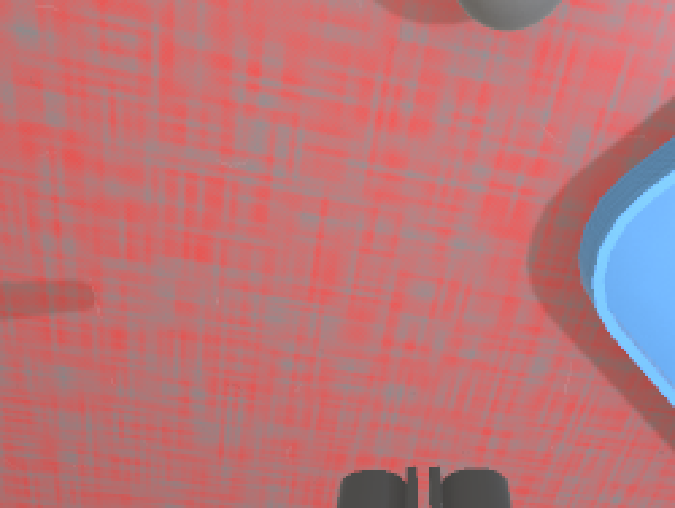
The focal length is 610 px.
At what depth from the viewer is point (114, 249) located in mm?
197

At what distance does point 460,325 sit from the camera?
0.196 metres

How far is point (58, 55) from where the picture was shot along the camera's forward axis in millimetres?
174

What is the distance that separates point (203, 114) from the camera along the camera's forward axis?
0.176 m

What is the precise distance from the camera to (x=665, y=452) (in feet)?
0.691

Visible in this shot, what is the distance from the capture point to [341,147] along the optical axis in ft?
0.577

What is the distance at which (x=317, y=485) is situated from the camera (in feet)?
0.761

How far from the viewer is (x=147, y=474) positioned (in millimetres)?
237

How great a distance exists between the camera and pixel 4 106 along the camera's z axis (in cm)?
18.2
